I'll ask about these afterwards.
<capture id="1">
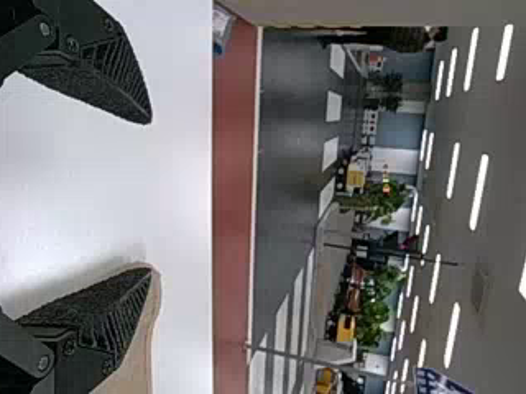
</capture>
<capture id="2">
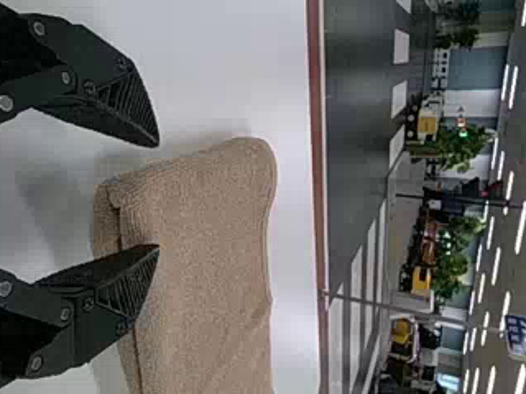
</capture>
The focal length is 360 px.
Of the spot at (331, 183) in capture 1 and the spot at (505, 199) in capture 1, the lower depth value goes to the spot at (505, 199) in capture 1.
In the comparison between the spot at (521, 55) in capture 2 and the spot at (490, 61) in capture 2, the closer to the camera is the spot at (521, 55) in capture 2.
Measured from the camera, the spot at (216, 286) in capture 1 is 2.69 metres away.
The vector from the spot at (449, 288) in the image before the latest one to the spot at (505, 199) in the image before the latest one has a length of 3.09 metres.
